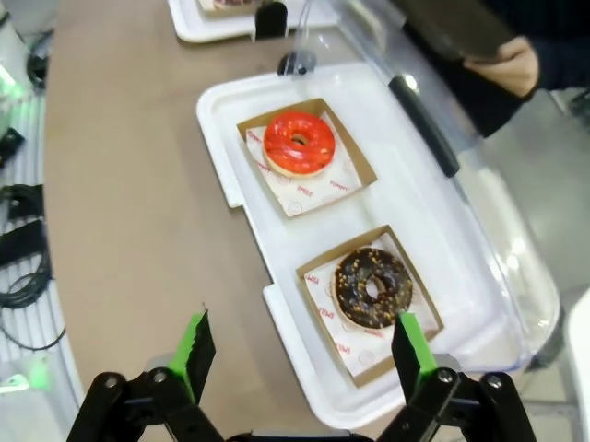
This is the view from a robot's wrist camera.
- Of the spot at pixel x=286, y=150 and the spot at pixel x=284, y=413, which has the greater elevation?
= spot at pixel x=286, y=150
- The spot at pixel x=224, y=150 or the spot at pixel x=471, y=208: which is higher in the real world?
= spot at pixel x=471, y=208
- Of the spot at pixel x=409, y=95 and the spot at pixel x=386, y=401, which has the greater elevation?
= spot at pixel x=409, y=95
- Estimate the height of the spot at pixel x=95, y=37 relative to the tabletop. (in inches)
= 0.0
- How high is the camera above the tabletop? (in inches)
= 14.8
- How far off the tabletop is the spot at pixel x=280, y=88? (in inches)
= 0.8
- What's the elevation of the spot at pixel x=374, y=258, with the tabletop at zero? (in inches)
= 1.4
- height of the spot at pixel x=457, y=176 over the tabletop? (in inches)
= 7.6
